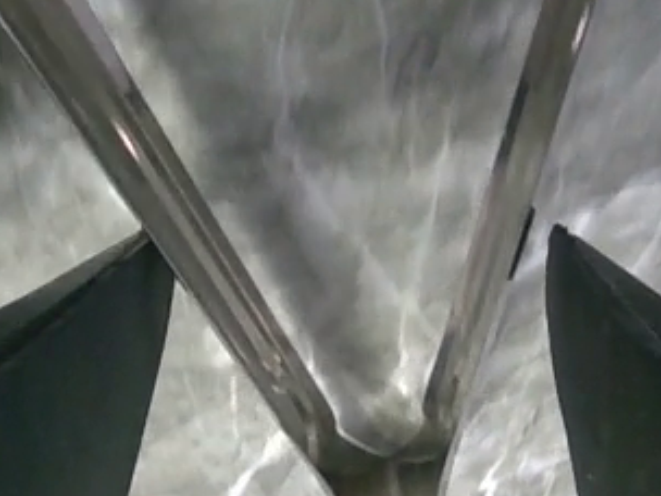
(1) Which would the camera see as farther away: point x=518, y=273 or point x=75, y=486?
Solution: point x=518, y=273
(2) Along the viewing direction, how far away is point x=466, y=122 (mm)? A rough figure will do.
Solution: 148
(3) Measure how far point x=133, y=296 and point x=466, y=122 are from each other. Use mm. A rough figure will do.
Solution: 63
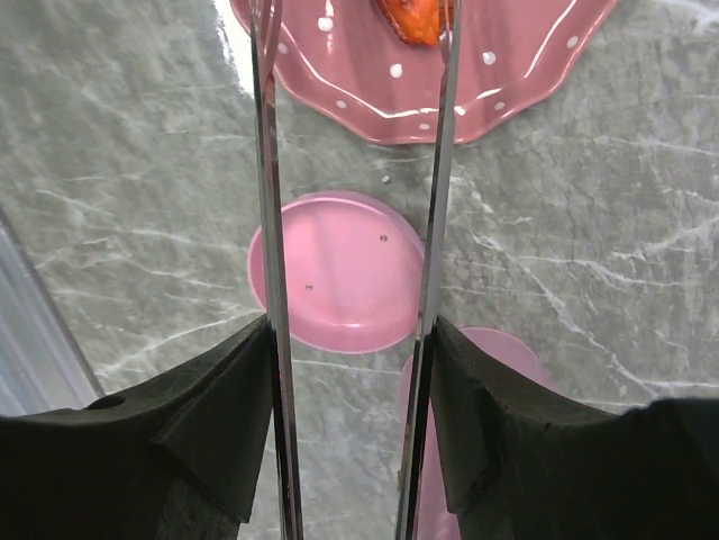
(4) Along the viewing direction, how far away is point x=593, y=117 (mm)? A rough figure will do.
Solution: 252
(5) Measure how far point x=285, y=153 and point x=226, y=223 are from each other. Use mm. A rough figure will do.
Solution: 62
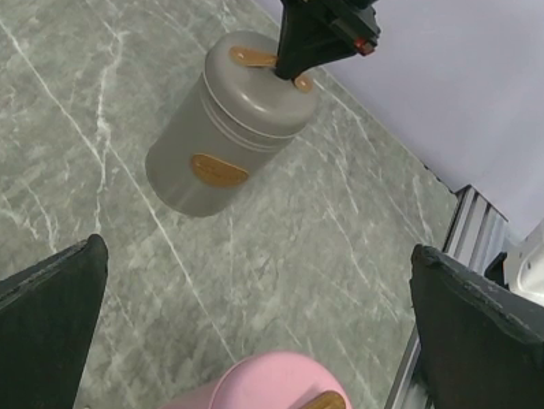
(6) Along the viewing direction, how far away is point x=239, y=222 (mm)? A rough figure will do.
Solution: 604
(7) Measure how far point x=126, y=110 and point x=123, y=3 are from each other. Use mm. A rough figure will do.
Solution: 168
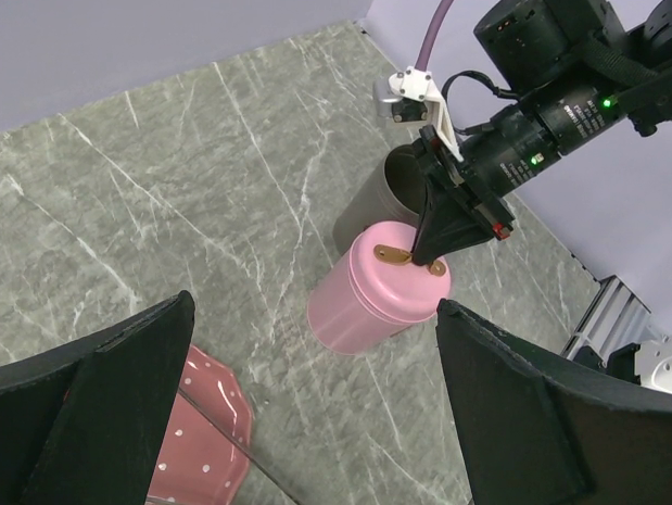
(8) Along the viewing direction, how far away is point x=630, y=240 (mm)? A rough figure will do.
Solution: 750
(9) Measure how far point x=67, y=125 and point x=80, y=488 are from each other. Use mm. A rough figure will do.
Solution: 573
